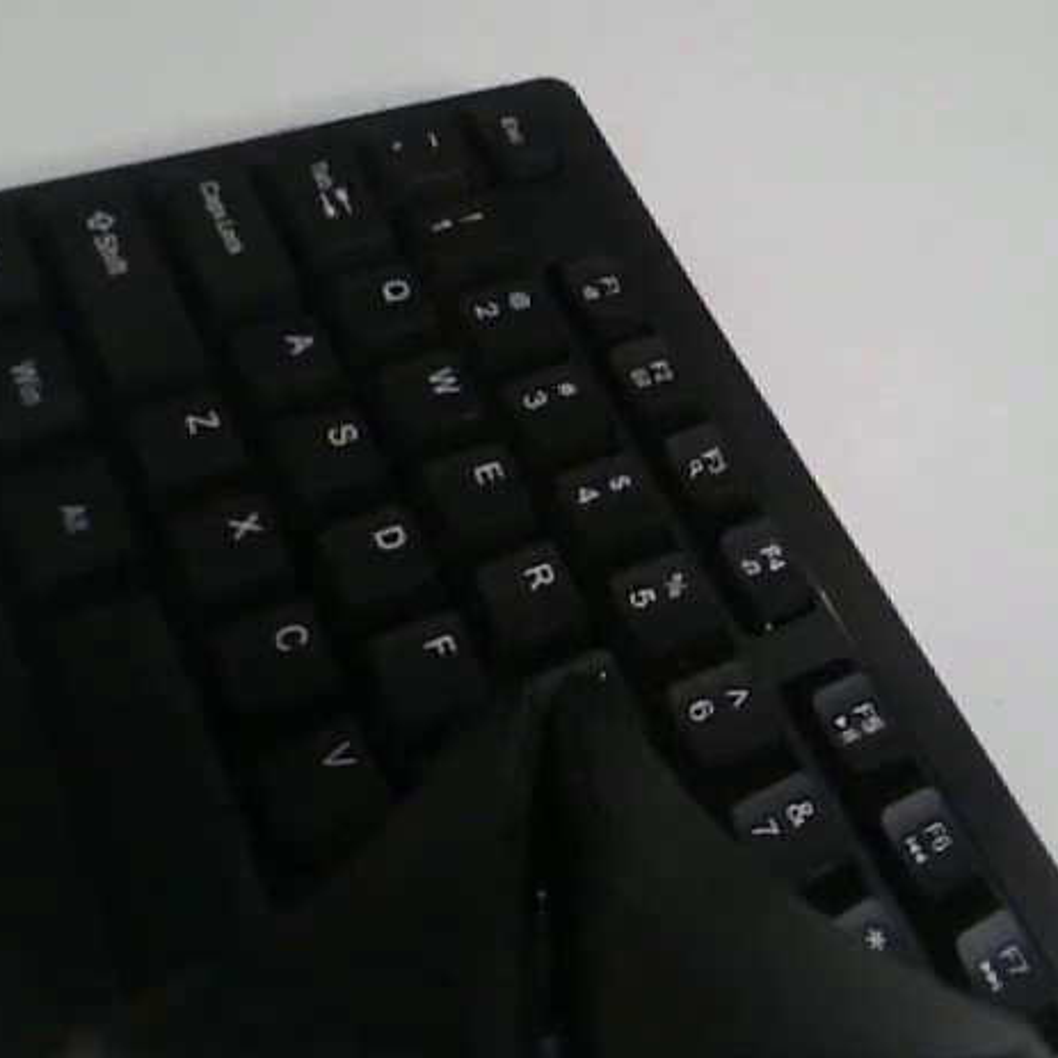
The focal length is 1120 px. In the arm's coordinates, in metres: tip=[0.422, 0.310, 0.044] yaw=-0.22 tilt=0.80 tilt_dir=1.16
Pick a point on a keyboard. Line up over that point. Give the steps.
Keyboard: at (250, 455)
Spot straight below the gripper: (480, 861)
Gap right in the picture ≈ -0.037 m
Gap up in the picture ≈ 0.060 m
Picture right, in the arm's axes = (cos(yaw), sin(yaw)) = (cos(-0.22), sin(-0.22)) = (0.976, -0.218)
Picture up, in the arm's axes = (-sin(yaw), cos(yaw)) = (0.218, 0.976)
Move = gap right × picture right + gap up × picture up = -0.037 × (0.976, -0.218) + 0.060 × (0.218, 0.976) = (-0.023, 0.067) m
New position = tip + move = (0.422, 0.310) + (-0.023, 0.067) = (0.399, 0.377) m
Distance to move = √((-0.023)² + 0.067²) = 0.071 m
Lined up to begin with (within 0.02 m)? 0.071 ≥ 0.02, so no
